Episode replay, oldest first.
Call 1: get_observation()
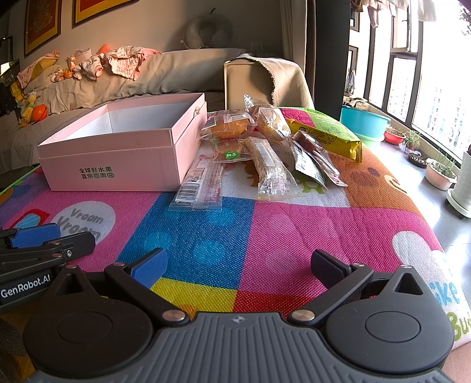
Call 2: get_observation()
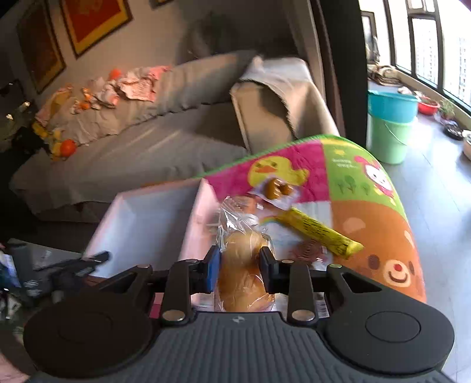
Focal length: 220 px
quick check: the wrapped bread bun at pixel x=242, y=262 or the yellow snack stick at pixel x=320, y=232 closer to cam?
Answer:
The wrapped bread bun, it seems.
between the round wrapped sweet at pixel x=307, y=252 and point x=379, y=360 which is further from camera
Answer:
Farther: the round wrapped sweet at pixel x=307, y=252
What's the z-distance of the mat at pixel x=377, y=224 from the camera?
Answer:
0.29 meters from the camera.
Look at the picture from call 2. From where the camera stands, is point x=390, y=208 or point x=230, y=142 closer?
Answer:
Looks like point x=390, y=208.
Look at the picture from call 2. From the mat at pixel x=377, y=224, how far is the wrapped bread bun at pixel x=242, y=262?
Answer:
I'd say 0.26 meters.
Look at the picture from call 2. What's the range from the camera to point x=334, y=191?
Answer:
Maybe 0.36 meters.
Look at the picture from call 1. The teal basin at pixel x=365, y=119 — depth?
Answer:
1.08 meters.
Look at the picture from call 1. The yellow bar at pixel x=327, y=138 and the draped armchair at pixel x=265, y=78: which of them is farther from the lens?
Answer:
The draped armchair is the more distant one.
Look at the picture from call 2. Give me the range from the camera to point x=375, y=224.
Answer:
0.29 meters, roughly.
